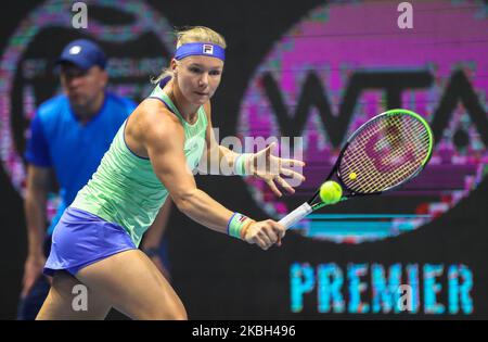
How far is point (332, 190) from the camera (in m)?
6.234
